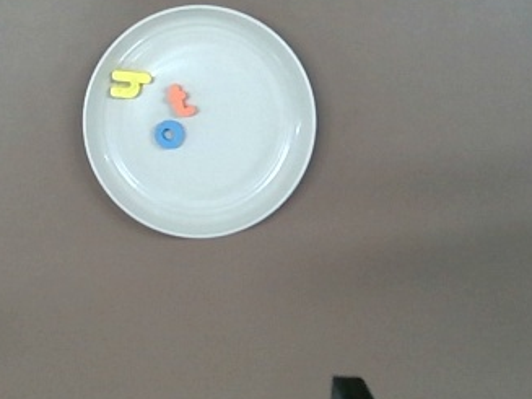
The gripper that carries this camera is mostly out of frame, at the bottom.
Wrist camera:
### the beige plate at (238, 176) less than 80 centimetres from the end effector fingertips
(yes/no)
yes

